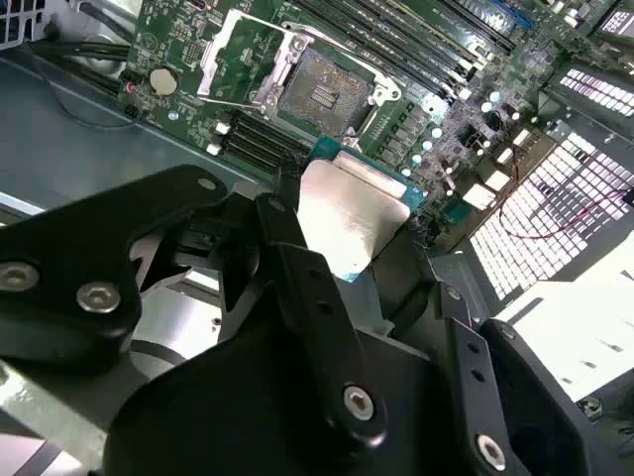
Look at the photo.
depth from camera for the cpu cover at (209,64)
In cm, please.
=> 24.6 cm.
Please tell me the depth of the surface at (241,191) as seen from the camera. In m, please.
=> 0.118 m.
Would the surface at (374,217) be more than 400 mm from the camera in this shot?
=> Nope.
